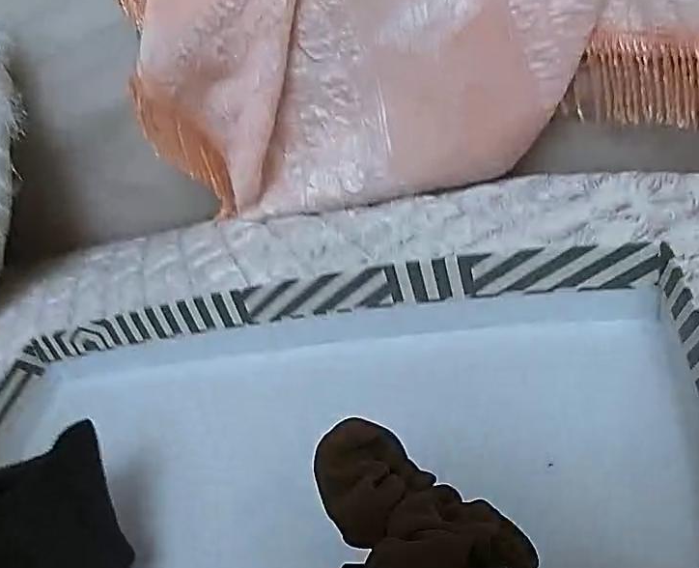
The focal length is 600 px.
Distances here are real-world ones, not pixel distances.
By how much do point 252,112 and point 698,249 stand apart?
0.290 metres

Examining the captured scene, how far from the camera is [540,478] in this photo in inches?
6.79

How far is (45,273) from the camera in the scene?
53.1 cm

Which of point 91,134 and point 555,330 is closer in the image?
point 555,330

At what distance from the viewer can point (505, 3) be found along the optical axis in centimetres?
29.1

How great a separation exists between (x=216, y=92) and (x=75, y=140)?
0.644ft

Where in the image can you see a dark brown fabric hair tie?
(388, 493)

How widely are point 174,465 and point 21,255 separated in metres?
0.470

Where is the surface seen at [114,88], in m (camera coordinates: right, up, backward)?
(-0.202, 0.179, -0.472)

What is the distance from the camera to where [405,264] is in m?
0.236

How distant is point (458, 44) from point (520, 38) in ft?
0.121

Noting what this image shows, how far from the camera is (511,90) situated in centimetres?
31.3

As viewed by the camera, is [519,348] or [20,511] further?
[519,348]

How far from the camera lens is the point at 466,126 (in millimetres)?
339

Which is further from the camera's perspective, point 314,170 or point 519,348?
point 314,170

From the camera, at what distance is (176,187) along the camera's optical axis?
19.77 inches

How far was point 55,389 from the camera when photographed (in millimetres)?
318

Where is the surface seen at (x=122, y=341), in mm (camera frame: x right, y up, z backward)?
(-119, -25, -295)
